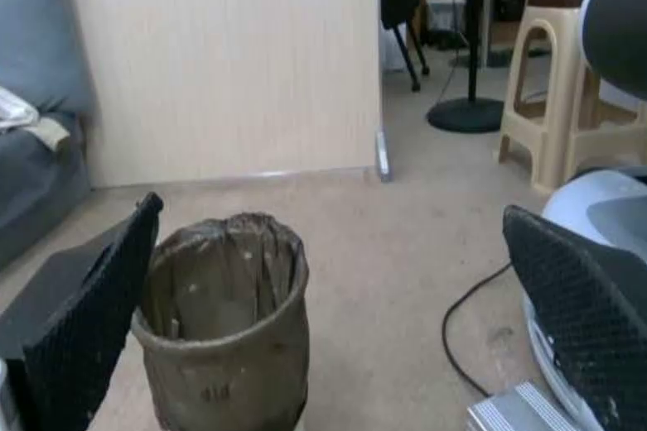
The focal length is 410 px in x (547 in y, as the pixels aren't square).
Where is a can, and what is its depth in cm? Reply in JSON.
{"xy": [223, 340], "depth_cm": 46.0}
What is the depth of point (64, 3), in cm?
146.3
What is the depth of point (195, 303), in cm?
68.0
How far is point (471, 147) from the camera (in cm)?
171.9
